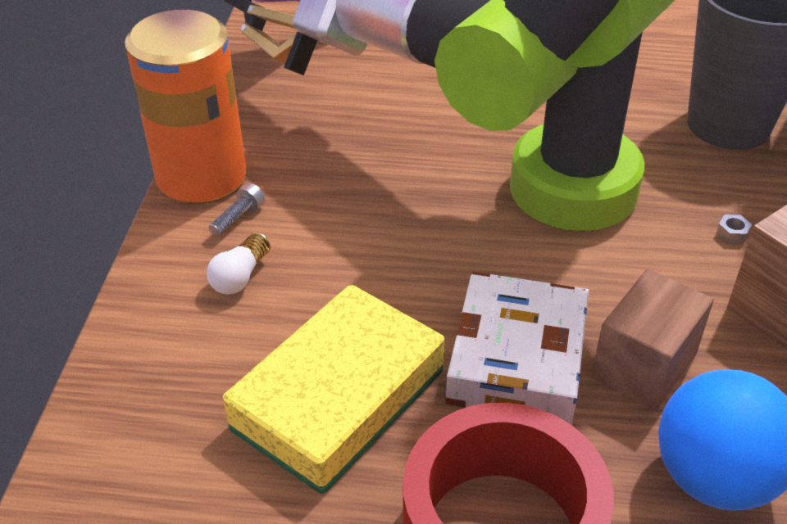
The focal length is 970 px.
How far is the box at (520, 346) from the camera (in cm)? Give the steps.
Real size ≈ 7.2 cm
Opposite edges: (456, 337), (580, 356)
Size in pixels = √((580 - 456)² + (356 - 337)²) = 125 px
Distance from the camera = focal length · real size / size in pixels = 970 · 7.2 / 125 = 55.9 cm
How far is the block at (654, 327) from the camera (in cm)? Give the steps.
Real size ≈ 7.2 cm
Opposite edges: (620, 393), (678, 282)
Size in pixels = √((678 - 620)² + (393 - 282)²) = 125 px
Distance from the camera = focal length · real size / size in pixels = 970 · 7.2 / 125 = 55.9 cm
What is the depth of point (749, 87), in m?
0.692
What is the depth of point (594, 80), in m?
0.606
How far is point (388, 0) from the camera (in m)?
0.630
